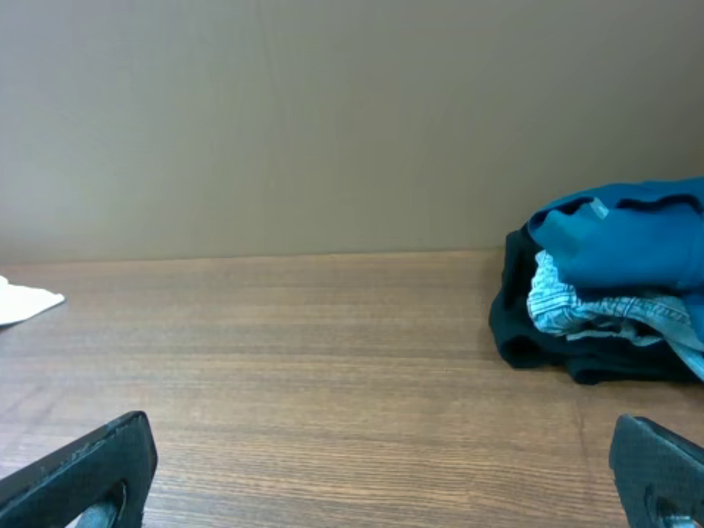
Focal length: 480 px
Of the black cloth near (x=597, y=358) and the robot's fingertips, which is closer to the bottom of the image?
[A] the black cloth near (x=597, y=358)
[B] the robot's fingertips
[B]
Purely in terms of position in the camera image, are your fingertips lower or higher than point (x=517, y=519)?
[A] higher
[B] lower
[A]
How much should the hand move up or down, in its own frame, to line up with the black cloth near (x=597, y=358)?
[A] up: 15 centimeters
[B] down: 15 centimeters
[B]
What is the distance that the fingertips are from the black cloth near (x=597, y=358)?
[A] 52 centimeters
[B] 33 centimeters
[B]
